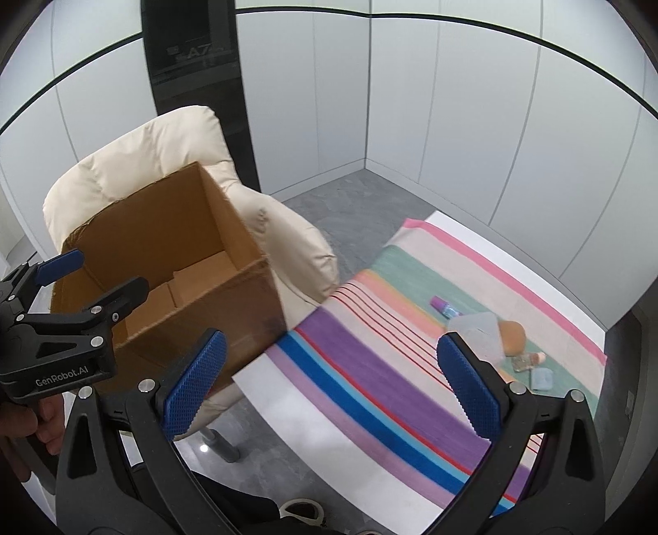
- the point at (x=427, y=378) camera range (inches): 11.9
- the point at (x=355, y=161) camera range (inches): 60.5
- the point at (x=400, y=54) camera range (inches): 37.0
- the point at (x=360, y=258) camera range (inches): 42.7
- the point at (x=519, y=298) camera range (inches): 15.0
